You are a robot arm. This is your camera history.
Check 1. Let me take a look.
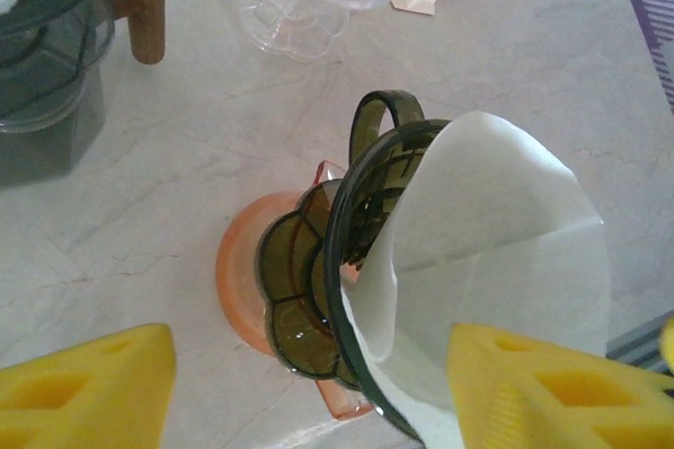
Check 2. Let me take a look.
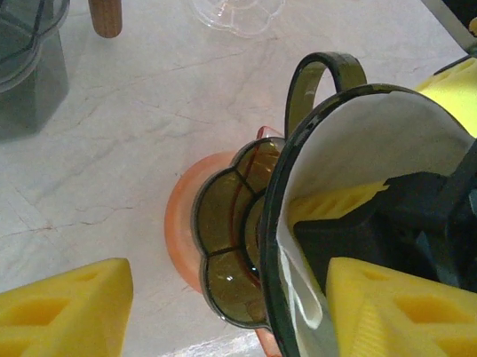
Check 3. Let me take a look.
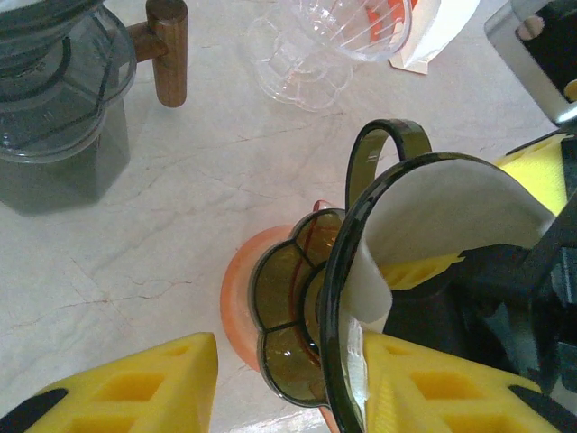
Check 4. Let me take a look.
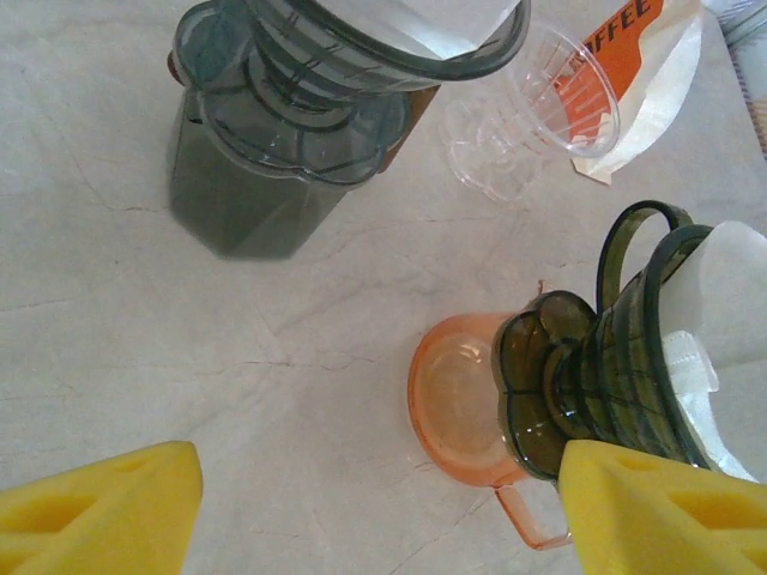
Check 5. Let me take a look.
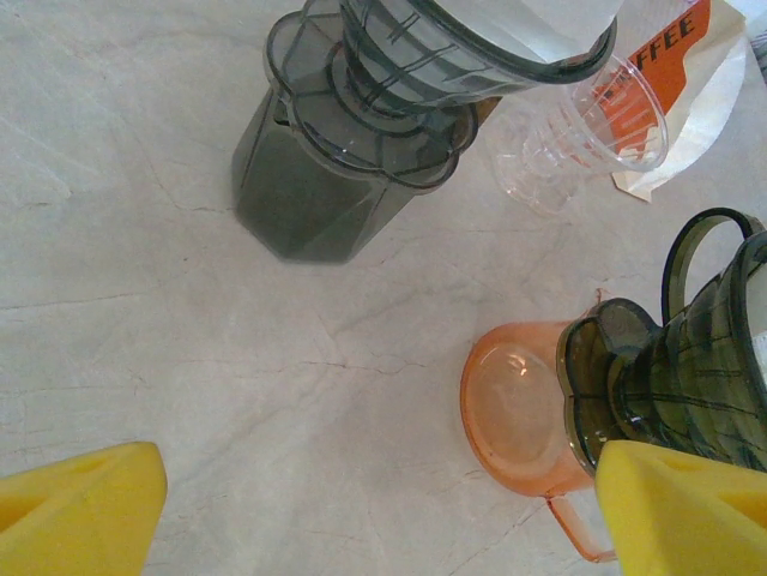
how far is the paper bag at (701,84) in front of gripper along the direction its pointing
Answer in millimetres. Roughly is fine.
346 millimetres
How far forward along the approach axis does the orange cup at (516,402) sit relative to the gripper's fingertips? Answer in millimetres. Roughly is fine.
161 millimetres
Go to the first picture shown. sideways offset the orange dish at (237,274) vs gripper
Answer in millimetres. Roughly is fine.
left: 44 millimetres
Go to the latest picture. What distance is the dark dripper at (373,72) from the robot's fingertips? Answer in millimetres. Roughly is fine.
131 millimetres
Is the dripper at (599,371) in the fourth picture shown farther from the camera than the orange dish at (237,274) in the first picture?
no
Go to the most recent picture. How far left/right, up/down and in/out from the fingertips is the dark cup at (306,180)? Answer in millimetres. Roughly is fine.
left: 30 millimetres, then up: 27 millimetres, then forward: 130 millimetres
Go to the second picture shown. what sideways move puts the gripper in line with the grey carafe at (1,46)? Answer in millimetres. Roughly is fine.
left: 91 millimetres
